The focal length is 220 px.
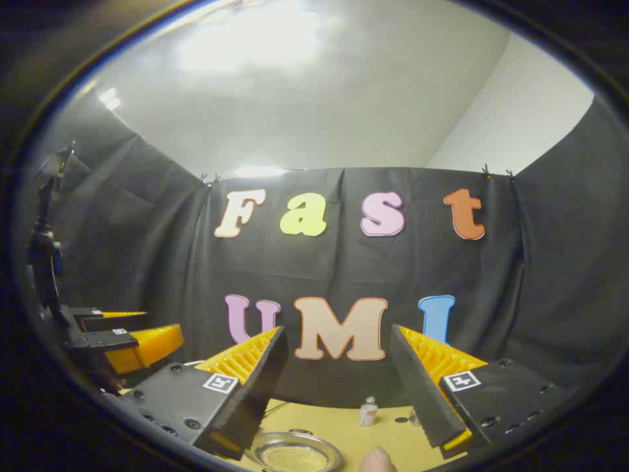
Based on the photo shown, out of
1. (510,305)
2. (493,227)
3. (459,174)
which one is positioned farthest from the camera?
(459,174)

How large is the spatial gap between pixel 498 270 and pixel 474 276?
12.8 cm

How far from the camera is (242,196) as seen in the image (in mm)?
1120

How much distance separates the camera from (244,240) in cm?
98.4

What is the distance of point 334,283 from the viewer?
31.84 inches

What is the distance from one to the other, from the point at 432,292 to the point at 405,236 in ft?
0.927

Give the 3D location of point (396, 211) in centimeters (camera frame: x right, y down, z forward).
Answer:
(36.0, -12.7, 87.7)

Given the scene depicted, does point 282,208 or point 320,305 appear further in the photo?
point 282,208

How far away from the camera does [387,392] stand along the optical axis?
0.593 metres

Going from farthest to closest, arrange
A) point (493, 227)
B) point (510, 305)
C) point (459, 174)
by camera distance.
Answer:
point (459, 174) → point (493, 227) → point (510, 305)

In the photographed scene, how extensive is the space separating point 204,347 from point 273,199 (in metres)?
0.932

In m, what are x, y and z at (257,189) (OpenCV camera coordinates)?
(-0.321, -0.291, 1.122)

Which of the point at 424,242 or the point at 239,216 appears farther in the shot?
the point at 239,216

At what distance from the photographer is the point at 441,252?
0.744 metres

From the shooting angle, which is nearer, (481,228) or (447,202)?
(481,228)

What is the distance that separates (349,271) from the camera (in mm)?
812

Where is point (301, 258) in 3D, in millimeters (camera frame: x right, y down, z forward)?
(-58, 107, 879)

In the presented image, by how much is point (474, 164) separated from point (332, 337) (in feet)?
5.483

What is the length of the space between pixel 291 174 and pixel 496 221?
3.629 ft

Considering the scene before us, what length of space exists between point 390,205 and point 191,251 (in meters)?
1.060

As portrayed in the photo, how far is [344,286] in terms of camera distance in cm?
79.2

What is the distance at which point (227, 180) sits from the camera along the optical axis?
123.6cm

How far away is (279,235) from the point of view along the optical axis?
951 mm
